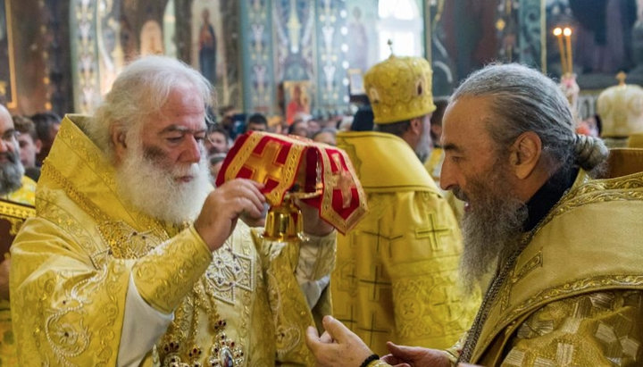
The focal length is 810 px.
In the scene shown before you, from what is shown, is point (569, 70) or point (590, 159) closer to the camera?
point (590, 159)

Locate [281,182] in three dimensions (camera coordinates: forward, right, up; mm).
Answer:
(2393, -117, 3)

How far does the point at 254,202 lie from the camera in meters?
2.33

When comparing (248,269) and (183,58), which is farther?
(183,58)

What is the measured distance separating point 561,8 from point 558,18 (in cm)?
18

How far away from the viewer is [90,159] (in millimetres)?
2707

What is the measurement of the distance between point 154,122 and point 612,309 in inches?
61.5

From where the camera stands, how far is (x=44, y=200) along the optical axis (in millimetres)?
2631

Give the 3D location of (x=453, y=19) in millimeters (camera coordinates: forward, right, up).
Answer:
(15102, 2456, 3064)

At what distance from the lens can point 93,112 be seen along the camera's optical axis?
2900 millimetres

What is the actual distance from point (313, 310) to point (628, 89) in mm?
4225

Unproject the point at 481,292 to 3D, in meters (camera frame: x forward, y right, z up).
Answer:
(4.25, 0.84, -0.57)

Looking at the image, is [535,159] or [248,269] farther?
[248,269]

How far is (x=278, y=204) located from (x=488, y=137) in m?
0.63

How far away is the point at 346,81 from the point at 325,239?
18137 millimetres

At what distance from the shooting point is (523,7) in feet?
47.5

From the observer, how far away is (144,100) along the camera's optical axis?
2719 mm

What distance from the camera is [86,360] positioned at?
7.73ft

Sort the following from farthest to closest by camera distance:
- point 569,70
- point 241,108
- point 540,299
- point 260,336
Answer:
1. point 241,108
2. point 569,70
3. point 260,336
4. point 540,299

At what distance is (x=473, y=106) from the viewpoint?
2.25 metres

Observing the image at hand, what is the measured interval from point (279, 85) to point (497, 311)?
17.3 metres

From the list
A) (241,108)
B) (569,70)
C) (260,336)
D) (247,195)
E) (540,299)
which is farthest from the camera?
(241,108)

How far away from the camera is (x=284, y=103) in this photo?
1920 centimetres
